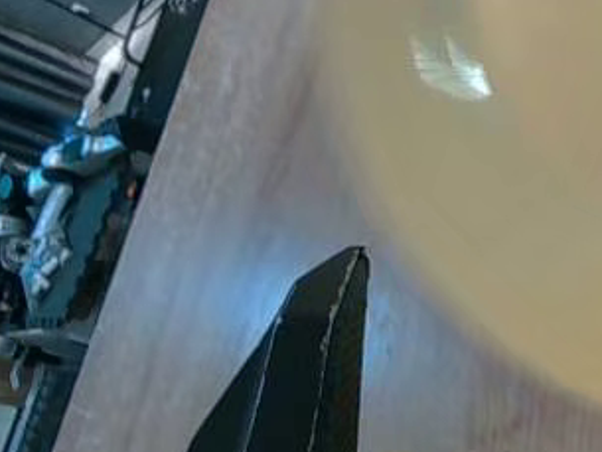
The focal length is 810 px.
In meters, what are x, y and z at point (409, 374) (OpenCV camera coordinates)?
(0.034, 0.046, 0.251)

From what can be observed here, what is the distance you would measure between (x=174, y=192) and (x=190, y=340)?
5.80 inches

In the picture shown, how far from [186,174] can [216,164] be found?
0.058 m

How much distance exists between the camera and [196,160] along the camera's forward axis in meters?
0.542

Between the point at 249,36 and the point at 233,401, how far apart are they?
47.4 centimetres

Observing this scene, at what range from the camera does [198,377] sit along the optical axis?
16.56 inches

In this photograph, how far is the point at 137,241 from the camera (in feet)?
1.983

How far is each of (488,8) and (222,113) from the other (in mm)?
336

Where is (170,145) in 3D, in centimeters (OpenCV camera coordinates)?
(-9.6, -6.1, 61.6)

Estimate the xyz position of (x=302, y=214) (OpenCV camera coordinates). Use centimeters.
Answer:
(0.2, -0.6, 36.1)

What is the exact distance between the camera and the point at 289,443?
0.243 feet

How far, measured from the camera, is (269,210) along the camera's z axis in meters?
0.403

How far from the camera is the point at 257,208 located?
1.367 feet

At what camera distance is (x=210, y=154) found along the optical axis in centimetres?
52.1

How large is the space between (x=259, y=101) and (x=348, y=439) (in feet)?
1.286

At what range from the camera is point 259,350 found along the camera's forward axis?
8.6cm

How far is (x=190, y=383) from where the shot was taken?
0.427 m
